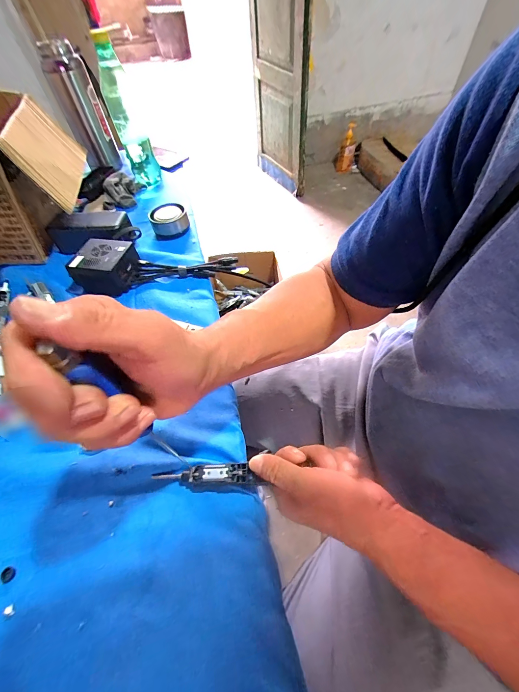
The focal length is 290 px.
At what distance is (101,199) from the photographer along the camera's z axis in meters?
0.60

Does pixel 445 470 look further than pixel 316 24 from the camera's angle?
No

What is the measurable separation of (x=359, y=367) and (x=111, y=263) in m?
0.39

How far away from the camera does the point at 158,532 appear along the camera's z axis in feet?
0.84

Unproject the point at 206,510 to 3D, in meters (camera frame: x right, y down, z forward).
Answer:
(-0.049, 0.152, 0.267)

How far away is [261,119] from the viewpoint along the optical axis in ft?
5.45

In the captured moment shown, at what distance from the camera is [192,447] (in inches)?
11.70

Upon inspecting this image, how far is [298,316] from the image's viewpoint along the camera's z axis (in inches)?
11.03

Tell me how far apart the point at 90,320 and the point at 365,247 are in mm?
234

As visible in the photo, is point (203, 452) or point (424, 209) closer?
point (424, 209)

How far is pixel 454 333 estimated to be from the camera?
218 mm

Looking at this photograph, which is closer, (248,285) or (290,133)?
(248,285)

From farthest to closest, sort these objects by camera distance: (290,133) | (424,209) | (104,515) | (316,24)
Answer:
1. (290,133)
2. (316,24)
3. (104,515)
4. (424,209)

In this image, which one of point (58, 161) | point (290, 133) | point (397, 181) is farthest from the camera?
point (290, 133)

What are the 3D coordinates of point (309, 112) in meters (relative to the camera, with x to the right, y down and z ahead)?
(0.266, -1.238, 1.527)

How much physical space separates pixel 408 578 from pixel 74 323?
0.25 meters

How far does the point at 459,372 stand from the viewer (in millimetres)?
227

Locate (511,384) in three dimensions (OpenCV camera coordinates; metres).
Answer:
(0.160, 0.024, 0.182)

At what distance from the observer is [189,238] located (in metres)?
0.53

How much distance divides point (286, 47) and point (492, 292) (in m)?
1.71

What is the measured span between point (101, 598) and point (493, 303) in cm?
36.5

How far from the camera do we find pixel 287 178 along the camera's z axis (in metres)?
1.70

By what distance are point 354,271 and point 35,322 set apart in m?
0.26
